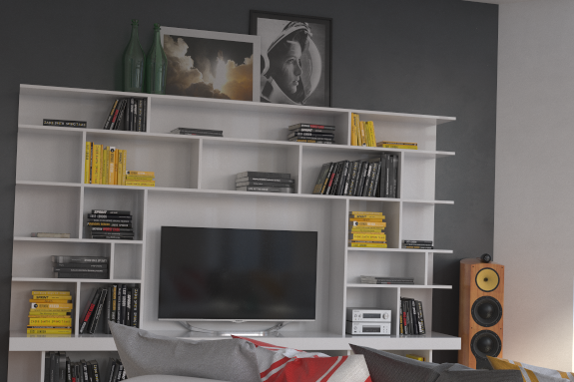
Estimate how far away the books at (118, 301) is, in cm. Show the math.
Opposite edges: (118, 284), (117, 322)
True size ≈ 25.1 cm
Size in pixels = sqrt((118 - 117)^2 + (322 - 284)^2) = 38 px
Focal length ≈ 890 px
Depth = focal length * true size / size in pixels = 890 * 25.1 / 38 = 587.9 cm
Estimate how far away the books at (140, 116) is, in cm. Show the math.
Opposite edges: (140, 98), (140, 131)
True size ≈ 21.8 cm
Size in pixels = 131 - 98 = 33 px
Depth = focal length * true size / size in pixels = 890 * 21.8 / 33 = 587.9 cm
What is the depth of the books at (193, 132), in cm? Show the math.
Opposite edges: (171, 130), (223, 134)
True size ≈ 35.1 cm
Size in pixels = sqrt((223 - 171)^2 + (134 - 130)^2) = 52 px
Depth = focal length * true size / size in pixels = 890 * 35.1 / 52 = 600.8 cm
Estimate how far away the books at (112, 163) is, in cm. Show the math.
Opposite edges: (112, 147), (111, 184)
True size ≈ 24.8 cm
Size in pixels = sqrt((112 - 111)^2 + (184 - 147)^2) = 37 px
Depth = focal length * true size / size in pixels = 890 * 24.8 / 37 = 596.5 cm
